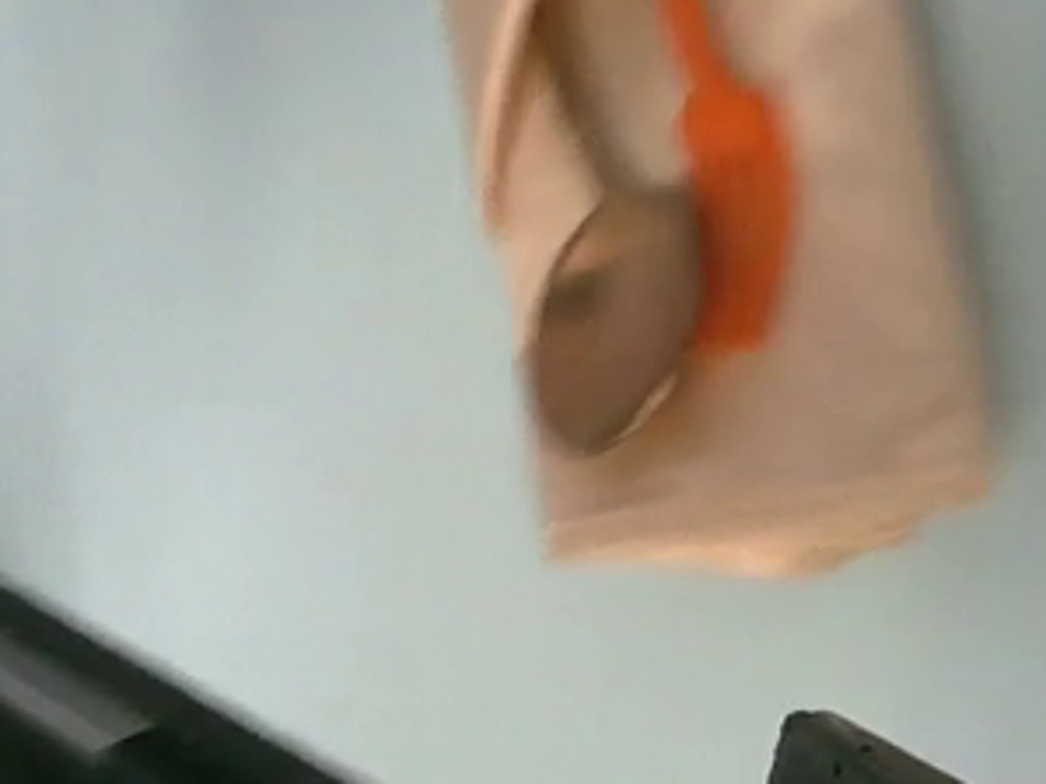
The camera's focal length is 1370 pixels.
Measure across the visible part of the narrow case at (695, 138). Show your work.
Actual span ~ 9.0 cm
Edges: (479, 181), (935, 91)
Span in the image = sqrt((935 - 479)**2 + (181 - 91)**2) = 465 px
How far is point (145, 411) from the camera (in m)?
0.415
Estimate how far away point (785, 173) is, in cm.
23.8
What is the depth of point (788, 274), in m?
0.240
